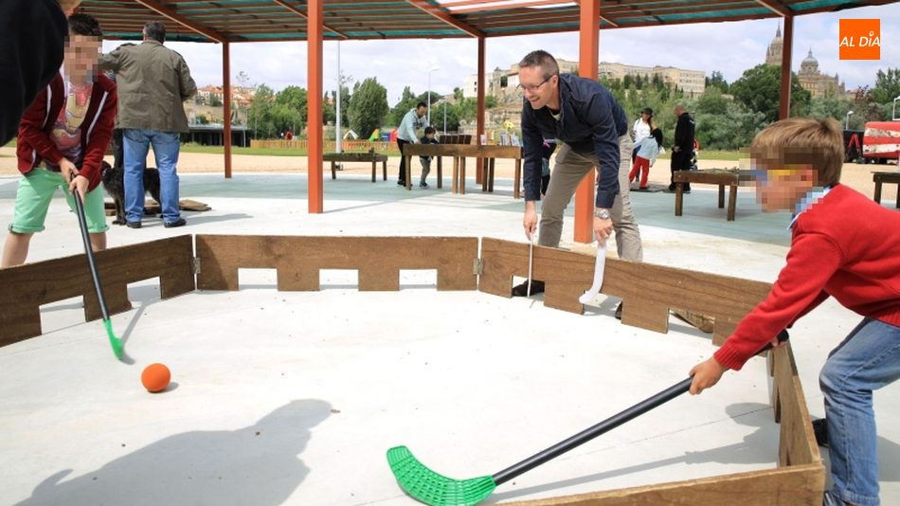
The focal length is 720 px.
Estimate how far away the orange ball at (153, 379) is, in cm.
324.8
